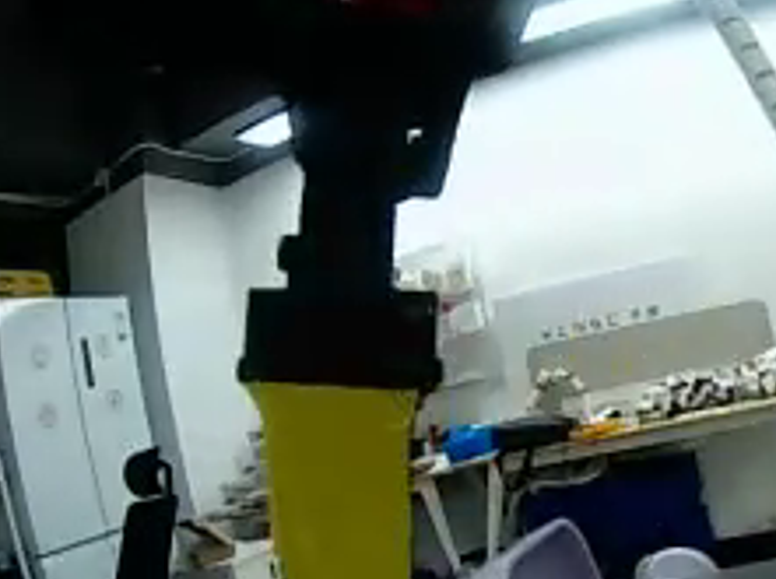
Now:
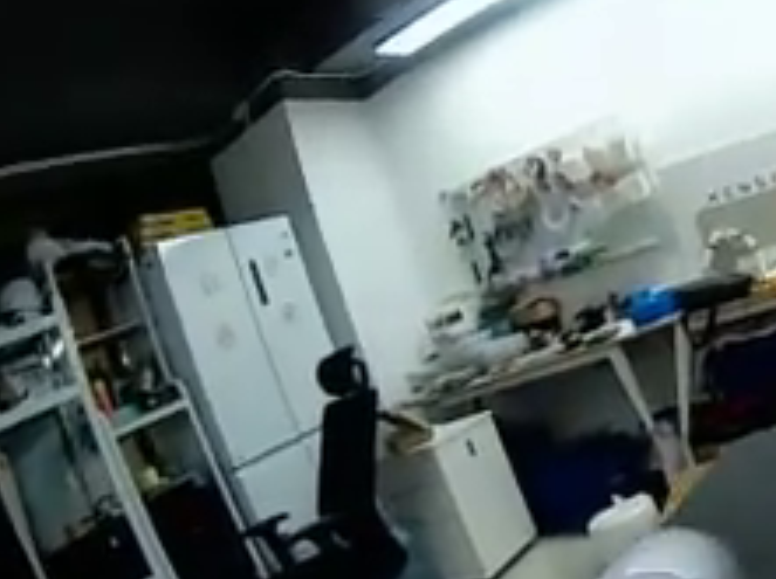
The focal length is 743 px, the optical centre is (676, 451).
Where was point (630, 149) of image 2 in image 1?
[469, 276]
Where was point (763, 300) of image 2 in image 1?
[583, 445]
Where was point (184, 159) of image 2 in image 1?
[39, 216]
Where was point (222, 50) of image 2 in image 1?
[96, 110]
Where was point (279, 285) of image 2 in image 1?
[107, 370]
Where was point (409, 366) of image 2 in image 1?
[225, 476]
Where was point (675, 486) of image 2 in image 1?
out of view
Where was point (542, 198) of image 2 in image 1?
hidden
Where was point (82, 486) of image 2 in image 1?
out of view
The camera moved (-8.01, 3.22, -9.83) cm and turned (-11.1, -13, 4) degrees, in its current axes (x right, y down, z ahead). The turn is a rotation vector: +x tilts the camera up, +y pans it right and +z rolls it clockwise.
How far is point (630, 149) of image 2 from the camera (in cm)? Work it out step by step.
Match in image 1: (469, 276)
Lens distortion: too large to triangulate
Depth by eye ≈ 319.1 cm
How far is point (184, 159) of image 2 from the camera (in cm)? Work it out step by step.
Match in image 1: (39, 216)
Lens distortion: too large to triangulate
Depth by eye ≈ 332.4 cm
